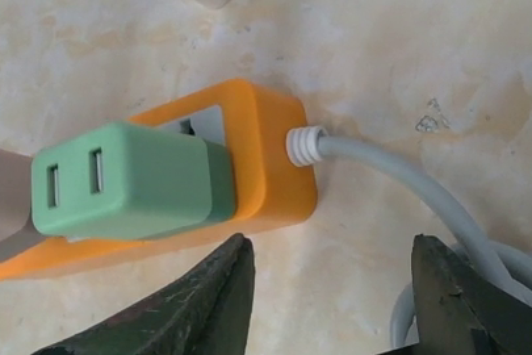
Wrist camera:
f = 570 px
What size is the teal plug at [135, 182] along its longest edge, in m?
0.057

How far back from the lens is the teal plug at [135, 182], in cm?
14.8

